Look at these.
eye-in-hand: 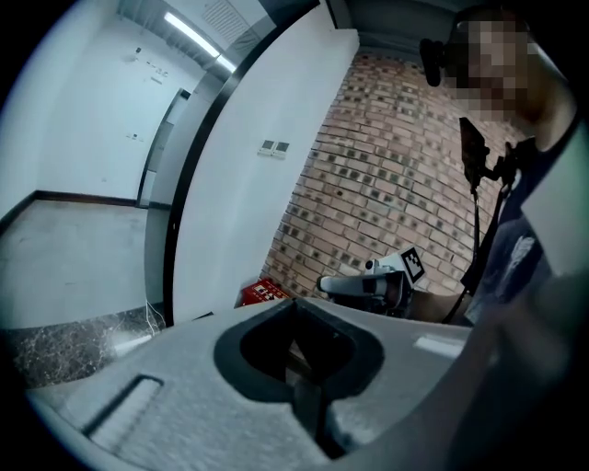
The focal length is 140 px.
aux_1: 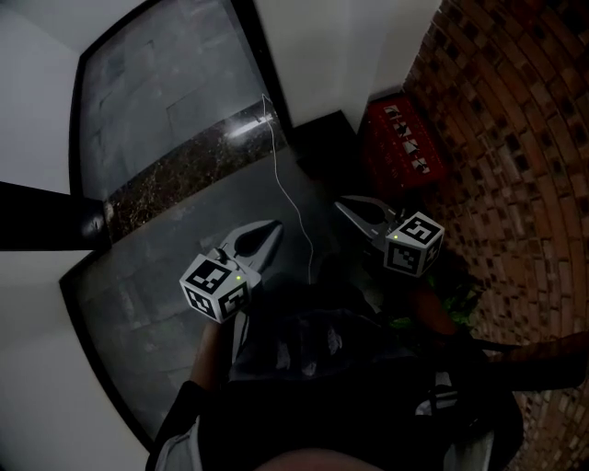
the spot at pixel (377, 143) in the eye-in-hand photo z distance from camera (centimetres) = 63
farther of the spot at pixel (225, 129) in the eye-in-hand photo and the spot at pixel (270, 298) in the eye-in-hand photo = spot at pixel (270, 298) in the eye-in-hand photo
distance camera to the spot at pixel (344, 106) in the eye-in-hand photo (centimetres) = 69
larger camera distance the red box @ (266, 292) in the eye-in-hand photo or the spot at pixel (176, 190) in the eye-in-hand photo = red box @ (266, 292) in the eye-in-hand photo
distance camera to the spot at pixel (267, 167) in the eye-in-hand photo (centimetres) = 68
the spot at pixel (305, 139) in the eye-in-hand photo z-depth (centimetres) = 72
